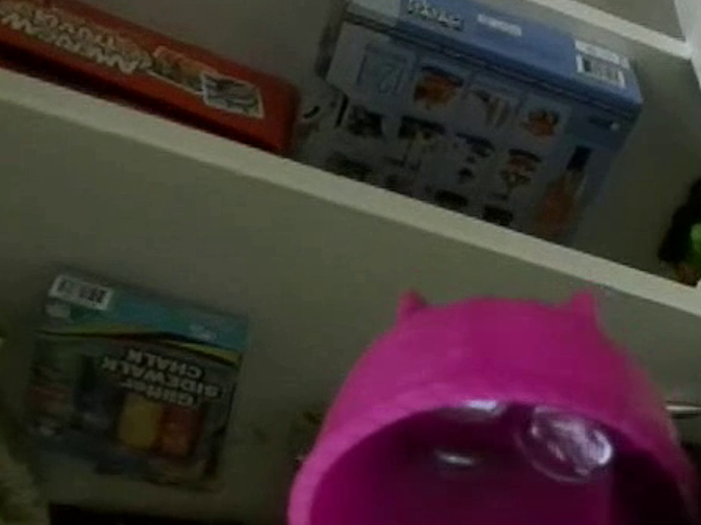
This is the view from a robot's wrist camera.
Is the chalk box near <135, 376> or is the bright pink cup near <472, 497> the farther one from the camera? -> the chalk box
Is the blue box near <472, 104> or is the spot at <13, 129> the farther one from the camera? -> the blue box near <472, 104>
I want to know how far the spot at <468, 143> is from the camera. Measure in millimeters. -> 752 millimeters
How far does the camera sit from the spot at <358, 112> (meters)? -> 0.748 meters
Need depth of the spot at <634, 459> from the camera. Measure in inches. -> 6.2 inches
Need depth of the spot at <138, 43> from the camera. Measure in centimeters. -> 77.0 centimeters
